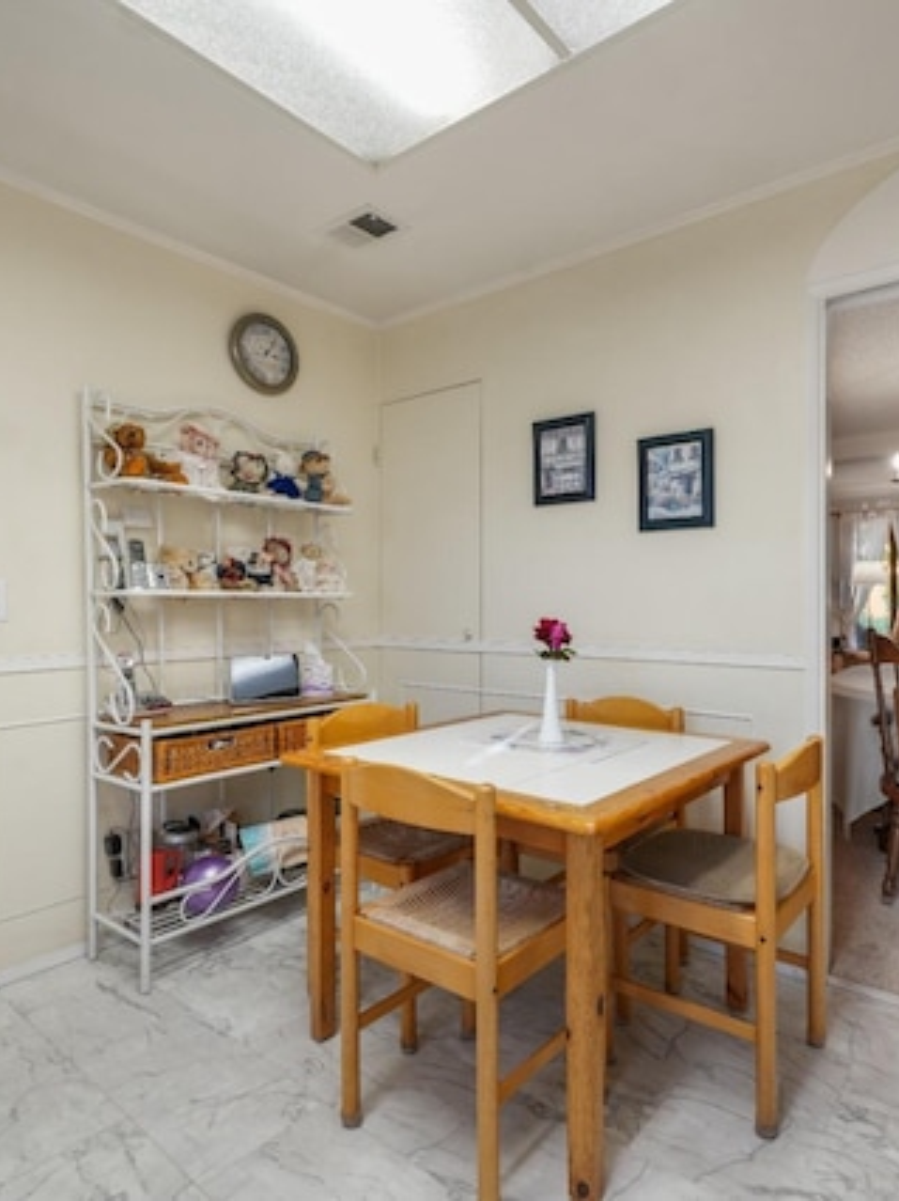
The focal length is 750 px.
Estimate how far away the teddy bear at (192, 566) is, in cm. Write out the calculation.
Edges: (159, 561), (215, 561)
Actual size ≈ 19.5 cm
Size in pixels = 215 - 159 = 56 px
Depth = focal length * actual size / size in pixels = 750 * 19.5 / 56 = 261.2 cm
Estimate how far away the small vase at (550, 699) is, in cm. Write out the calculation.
Edges: (551, 659), (551, 749)
Actual size ≈ 24.8 cm
Size in pixels = 749 - 659 = 90 px
Depth = focal length * actual size / size in pixels = 750 * 24.8 / 90 = 206.7 cm
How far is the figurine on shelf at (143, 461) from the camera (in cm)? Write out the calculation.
Edges: (100, 455), (181, 464)
Actual size ≈ 26.7 cm
Size in pixels = sqrt((181 - 100)^2 + (464 - 455)^2) = 81 px
Depth = focal length * actual size / size in pixels = 750 * 26.7 / 81 = 247.2 cm
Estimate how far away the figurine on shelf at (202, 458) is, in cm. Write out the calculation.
Edges: (200, 422), (200, 486)
Actual size ≈ 22.9 cm
Size in pixels = 486 - 422 = 64 px
Depth = focal length * actual size / size in pixels = 750 * 22.9 / 64 = 268.4 cm
